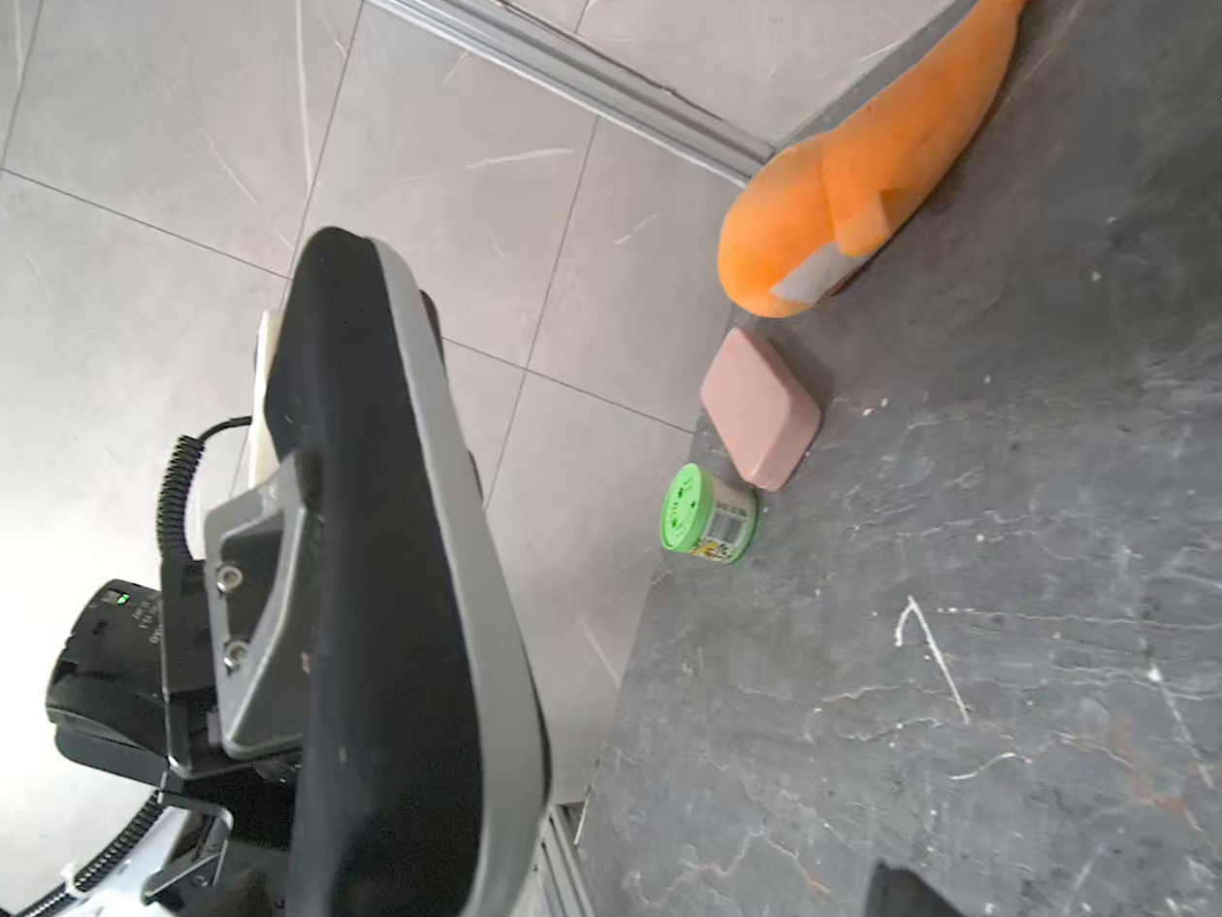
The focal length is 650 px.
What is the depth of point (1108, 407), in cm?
26.7
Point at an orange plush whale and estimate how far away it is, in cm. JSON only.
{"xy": [836, 192], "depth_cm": 39.8}
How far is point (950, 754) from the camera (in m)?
0.29
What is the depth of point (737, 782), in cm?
43.9
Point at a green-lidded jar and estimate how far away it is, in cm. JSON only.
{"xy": [706, 524], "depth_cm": 49.4}
